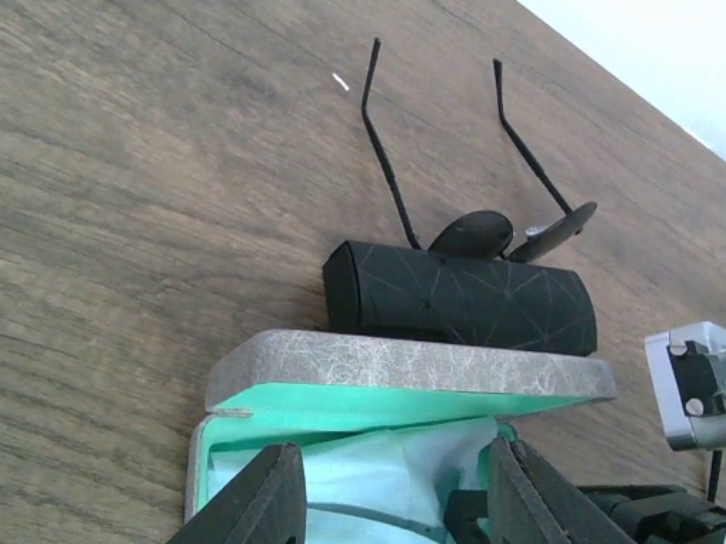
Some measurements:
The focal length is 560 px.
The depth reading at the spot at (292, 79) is 33.4 cm.
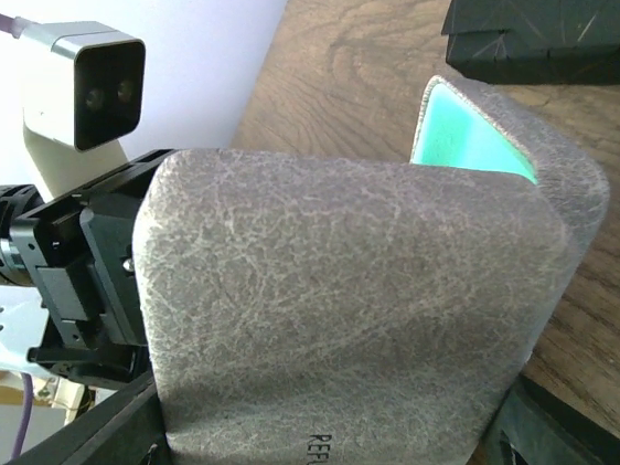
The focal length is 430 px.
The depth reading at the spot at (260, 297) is 6.2 cm.
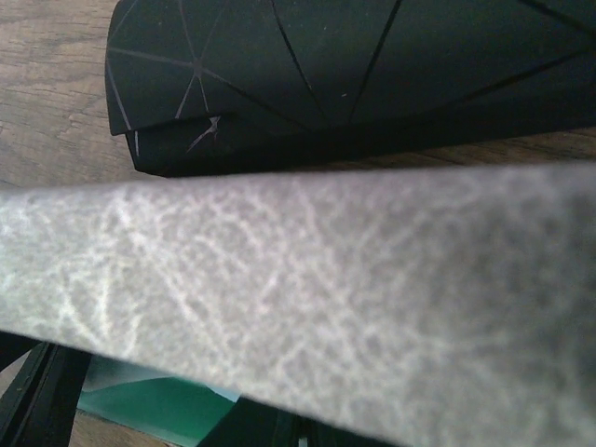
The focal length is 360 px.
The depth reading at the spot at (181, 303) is 3.0 cm.
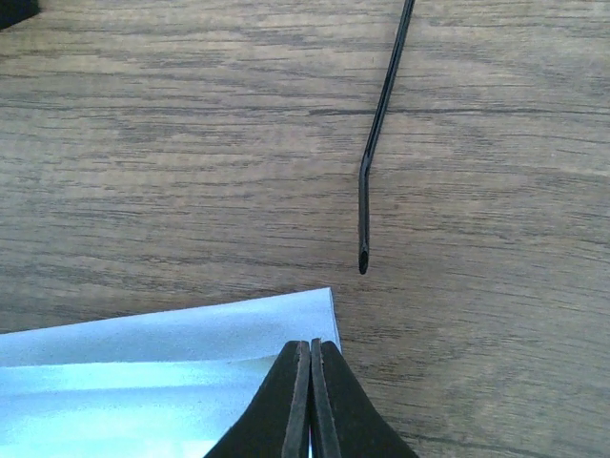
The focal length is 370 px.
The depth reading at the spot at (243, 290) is 12.6 cm.
